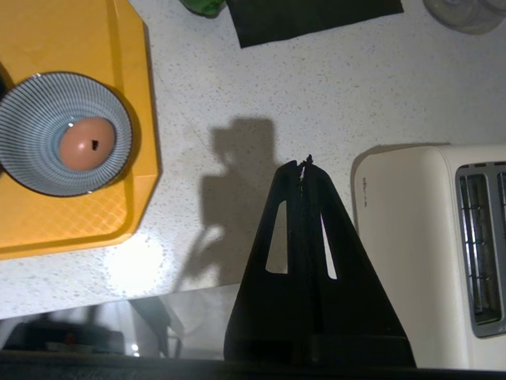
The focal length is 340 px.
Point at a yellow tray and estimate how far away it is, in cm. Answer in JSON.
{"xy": [79, 36], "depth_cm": 37.3}
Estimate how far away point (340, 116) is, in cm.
44.8
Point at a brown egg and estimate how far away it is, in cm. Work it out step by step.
Pixel: (88, 139)
Edges: (86, 117), (86, 170)
Apparent size = 170 - 117 = 53 px
Real size ~ 5.1 cm
Depth = focal length * real size / apparent size = 340 * 5.1 / 53 = 32.7 cm
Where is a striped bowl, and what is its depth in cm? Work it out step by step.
Pixel: (58, 98)
Edges: (53, 195), (69, 72)
Apparent size = sqrt((69 - 53)**2 + (195 - 72)**2) = 124 px
Real size ~ 11.5 cm
Depth = focal length * real size / apparent size = 340 * 11.5 / 124 = 31.5 cm
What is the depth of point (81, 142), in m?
0.324
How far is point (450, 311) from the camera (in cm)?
29.0
